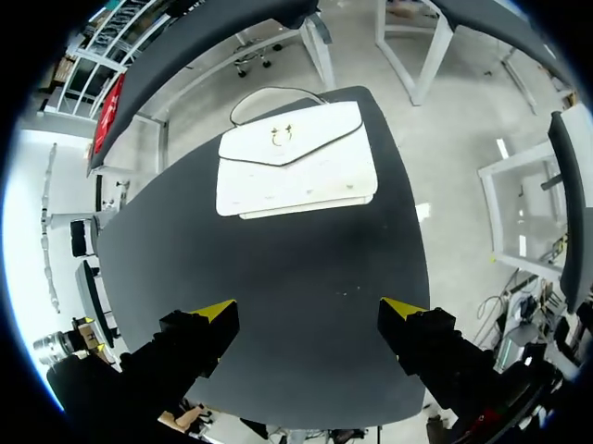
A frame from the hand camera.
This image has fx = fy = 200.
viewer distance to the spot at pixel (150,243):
37 cm
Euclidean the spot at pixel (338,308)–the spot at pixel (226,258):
20 cm
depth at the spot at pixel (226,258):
31 cm
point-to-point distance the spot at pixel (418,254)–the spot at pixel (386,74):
125 cm
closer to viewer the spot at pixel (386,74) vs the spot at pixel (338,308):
the spot at pixel (338,308)
